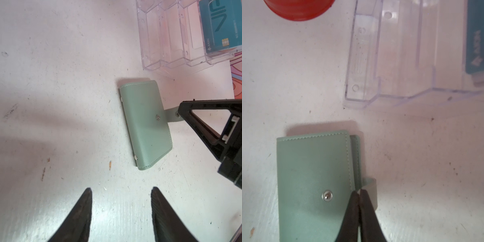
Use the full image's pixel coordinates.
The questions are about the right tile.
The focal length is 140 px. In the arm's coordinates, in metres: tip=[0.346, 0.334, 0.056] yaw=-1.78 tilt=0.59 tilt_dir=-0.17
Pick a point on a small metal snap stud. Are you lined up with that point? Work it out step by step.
Small metal snap stud: pixel (327, 197)
Going straight down, the gripper lands at: (357, 181)
Gap right in the picture ~ -0.025 m
Gap up in the picture ~ -0.007 m
Picture right, in the arm's axes = (cos(yaw), sin(yaw)) = (cos(-1.78), sin(-1.78)) = (-0.208, -0.978)
Picture up, in the arm's axes = (-sin(yaw), cos(yaw)) = (0.978, -0.208)
Move = gap right * picture right + gap up * picture up = -0.025 * (-0.208, -0.978) + (-0.007) * (0.978, -0.208) = (-0.002, 0.026) m
New position = tip + move = (0.346, 0.334) + (-0.002, 0.026) = (0.344, 0.360) m
Length of the move = sqrt((-0.002)**2 + 0.026**2) = 0.026 m
Lined up (within 0.02 m)? 0.026 >= 0.02, so no
